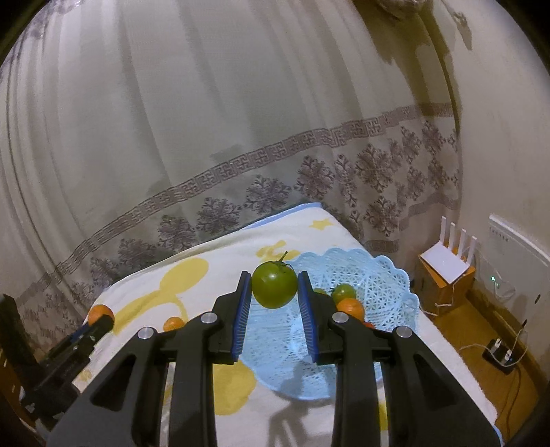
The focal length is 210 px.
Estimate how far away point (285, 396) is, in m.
0.184
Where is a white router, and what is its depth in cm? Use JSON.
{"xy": [449, 261], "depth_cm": 67.2}
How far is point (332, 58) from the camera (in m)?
0.398
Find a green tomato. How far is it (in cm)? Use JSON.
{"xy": [274, 289], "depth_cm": 11.9}
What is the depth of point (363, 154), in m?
0.536
